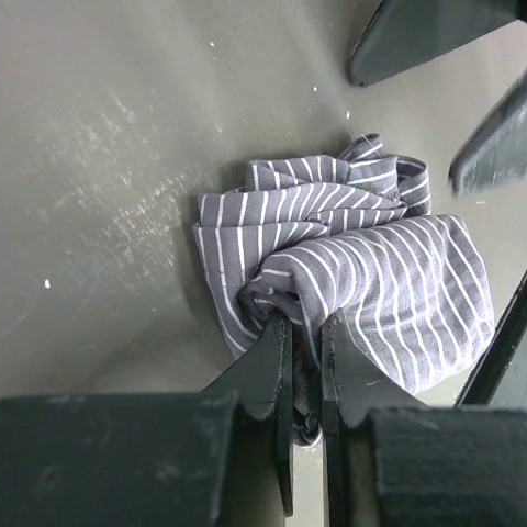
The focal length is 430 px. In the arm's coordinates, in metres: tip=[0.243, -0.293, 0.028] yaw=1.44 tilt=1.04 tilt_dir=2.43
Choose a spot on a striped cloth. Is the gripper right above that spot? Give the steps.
Striped cloth: at (321, 236)
Going straight down, the gripper lands at: (276, 312)
Gap right in the image ≈ 0.005 m
Gap up in the image ≈ 0.028 m
Image right, in the arm's axes = (cos(yaw), sin(yaw)) = (cos(1.44), sin(1.44)) = (0.130, 0.991)
Image up, in the arm's axes = (-sin(yaw), cos(yaw)) = (-0.991, 0.130)
Move = gap right · image right + gap up · image up = 0.005 · (0.130, 0.991) + 0.028 · (-0.991, 0.130) = (-0.027, 0.009) m
Goal = tip + move = (0.243, -0.293) + (-0.027, 0.009) = (0.216, -0.284) m
Length of the move = √((-0.027)² + 0.009²) = 0.028 m
Lined up (within 0.02 m)? 0.028 ≥ 0.02, so no
